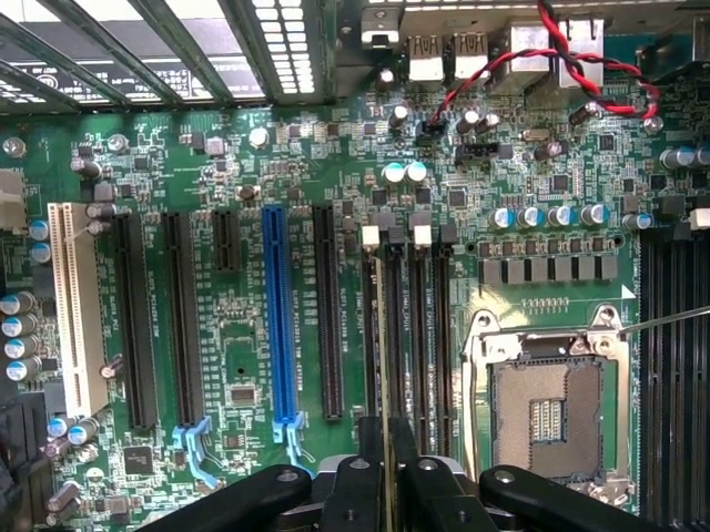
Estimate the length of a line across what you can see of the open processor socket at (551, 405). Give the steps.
Actual size ≈ 7.7 cm
Edge pixels: (464, 408), (629, 404)
Size in pixels = √((629 - 464)² + (408 - 404)²) = 165 px
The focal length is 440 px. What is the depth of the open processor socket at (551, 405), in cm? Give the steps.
Depth = focal length · actual size / size in pixels = 440 · 7.7 / 165 = 20.5 cm
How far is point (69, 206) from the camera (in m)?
0.168
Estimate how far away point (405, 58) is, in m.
0.173
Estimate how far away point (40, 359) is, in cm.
18.5
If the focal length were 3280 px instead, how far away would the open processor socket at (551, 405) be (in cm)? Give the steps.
Depth = focal length · actual size / size in pixels = 3280 · 7.7 / 165 = 153.1 cm
